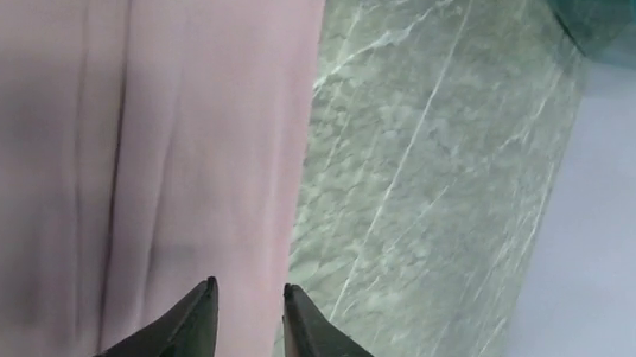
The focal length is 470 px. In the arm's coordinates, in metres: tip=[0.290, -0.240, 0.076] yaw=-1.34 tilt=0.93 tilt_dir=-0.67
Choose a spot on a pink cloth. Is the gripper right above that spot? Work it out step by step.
Pink cloth: pixel (17, 55)
Going straight down, the gripper lands at: (140, 240)
Offset right in the picture ≈ -0.038 m
Offset up in the picture ≈ 0.072 m
Picture right, in the arm's axes = (cos(yaw), sin(yaw)) = (cos(-1.34), sin(-1.34)) = (0.229, -0.973)
Picture up, in the arm's axes = (-sin(yaw), cos(yaw)) = (0.973, 0.229)
Move = offset right × picture right + offset up × picture up = -0.038 × (0.229, -0.973) + 0.072 × (0.973, 0.229) = (0.061, 0.053) m
Target = tip + move = (0.290, -0.240) + (0.061, 0.053) = (0.351, -0.187) m
Distance to move = √(0.061² + 0.053²) = 0.081 m
Lined up (within 0.02 m)? 0.081 ≥ 0.02, so no
